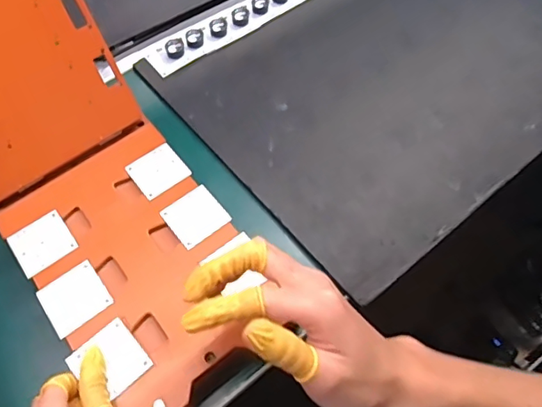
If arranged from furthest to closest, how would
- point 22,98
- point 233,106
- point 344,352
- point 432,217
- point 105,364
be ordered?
point 233,106
point 432,217
point 22,98
point 105,364
point 344,352

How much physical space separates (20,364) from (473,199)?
43.1 centimetres

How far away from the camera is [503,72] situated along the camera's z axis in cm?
57.4

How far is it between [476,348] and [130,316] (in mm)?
781

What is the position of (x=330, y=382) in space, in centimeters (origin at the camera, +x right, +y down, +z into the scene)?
(3.2, 10.1, 31.4)

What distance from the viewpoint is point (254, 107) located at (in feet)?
1.807

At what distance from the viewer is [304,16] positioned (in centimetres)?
63.4

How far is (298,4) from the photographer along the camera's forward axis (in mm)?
636

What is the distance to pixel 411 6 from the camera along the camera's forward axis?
616 mm

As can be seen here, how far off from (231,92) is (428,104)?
8.32 inches

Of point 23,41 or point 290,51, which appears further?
point 290,51

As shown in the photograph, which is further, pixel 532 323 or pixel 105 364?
pixel 532 323

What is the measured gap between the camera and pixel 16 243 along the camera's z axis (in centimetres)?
42.4

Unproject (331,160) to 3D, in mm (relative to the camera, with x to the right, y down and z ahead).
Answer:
(58, -45, 516)

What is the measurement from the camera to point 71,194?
450 millimetres

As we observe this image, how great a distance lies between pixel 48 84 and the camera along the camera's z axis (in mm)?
428

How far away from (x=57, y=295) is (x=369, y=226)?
0.279 meters

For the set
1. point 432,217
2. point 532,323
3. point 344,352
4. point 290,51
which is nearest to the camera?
point 344,352

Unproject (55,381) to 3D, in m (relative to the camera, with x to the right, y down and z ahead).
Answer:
(-0.153, 0.124, 0.362)

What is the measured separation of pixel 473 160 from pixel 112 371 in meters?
0.389

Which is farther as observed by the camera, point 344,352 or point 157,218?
point 157,218

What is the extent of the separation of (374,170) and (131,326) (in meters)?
0.272

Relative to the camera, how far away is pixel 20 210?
1.437ft
